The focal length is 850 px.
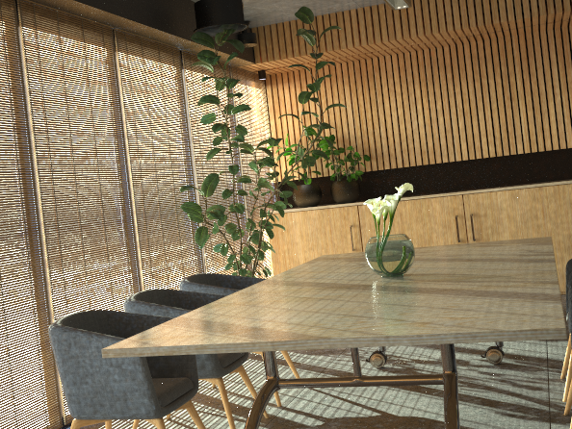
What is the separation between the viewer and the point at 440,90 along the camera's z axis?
10.8 meters

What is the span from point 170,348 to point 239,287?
10.6 feet

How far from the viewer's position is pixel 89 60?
6757 mm

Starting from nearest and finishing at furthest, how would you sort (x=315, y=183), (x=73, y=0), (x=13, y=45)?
(x=13, y=45)
(x=73, y=0)
(x=315, y=183)

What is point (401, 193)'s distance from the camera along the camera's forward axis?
16.8 ft

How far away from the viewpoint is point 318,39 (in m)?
10.0

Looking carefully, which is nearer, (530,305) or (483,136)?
(530,305)

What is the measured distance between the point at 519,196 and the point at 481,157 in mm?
1032

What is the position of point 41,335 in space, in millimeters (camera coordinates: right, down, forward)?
(-1673, 830, 5756)

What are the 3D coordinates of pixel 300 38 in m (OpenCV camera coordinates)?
(0.17, -2.06, 10.02)

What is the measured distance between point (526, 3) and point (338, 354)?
4.39 metres

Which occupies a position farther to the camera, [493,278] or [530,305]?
[493,278]

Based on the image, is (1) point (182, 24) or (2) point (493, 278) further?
(1) point (182, 24)

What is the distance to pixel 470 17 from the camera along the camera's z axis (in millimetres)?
9493

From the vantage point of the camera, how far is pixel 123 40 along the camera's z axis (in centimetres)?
740

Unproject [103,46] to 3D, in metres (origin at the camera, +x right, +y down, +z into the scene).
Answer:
(-1.53, -1.41, 7.03)

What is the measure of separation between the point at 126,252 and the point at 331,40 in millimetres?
4148

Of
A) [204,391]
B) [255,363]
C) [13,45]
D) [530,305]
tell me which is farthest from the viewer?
[255,363]

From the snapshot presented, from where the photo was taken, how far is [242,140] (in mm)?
8224

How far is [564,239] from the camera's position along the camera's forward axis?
9870 mm

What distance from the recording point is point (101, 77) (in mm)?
6936

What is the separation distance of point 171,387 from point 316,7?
19.4 feet

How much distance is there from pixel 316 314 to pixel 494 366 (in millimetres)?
3152
